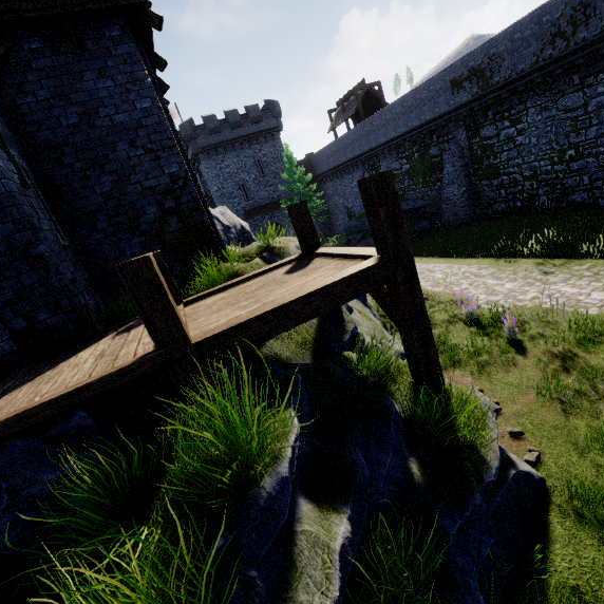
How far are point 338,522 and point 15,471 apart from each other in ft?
10.3

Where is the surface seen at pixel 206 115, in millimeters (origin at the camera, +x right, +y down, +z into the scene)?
(-10260, -20224, 36953)

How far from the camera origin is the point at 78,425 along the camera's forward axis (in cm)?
410

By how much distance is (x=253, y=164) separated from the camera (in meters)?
40.3

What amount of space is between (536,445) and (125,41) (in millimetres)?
11677

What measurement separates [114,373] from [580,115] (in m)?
23.4

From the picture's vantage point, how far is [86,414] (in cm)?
423

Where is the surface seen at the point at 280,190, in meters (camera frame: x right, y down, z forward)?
(-2.57, -13.80, 41.85)

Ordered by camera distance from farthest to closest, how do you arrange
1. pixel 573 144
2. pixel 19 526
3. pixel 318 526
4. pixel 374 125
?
pixel 374 125, pixel 573 144, pixel 19 526, pixel 318 526

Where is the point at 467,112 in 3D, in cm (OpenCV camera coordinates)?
(1106, -1264, 2208)

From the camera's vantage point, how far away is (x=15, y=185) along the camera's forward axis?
5250mm

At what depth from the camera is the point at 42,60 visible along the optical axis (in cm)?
730

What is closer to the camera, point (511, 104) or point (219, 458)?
point (219, 458)

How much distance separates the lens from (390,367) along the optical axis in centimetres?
543

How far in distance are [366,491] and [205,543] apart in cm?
150

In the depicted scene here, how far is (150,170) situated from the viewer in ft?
27.2

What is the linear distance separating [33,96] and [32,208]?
367 cm

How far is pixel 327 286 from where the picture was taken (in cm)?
413

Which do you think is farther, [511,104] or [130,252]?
[511,104]

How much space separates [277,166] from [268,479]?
42712 mm

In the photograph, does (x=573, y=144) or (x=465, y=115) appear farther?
(x=465, y=115)

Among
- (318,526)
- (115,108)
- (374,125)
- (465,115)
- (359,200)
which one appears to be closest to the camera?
(318,526)

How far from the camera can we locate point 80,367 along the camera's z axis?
4.14 meters
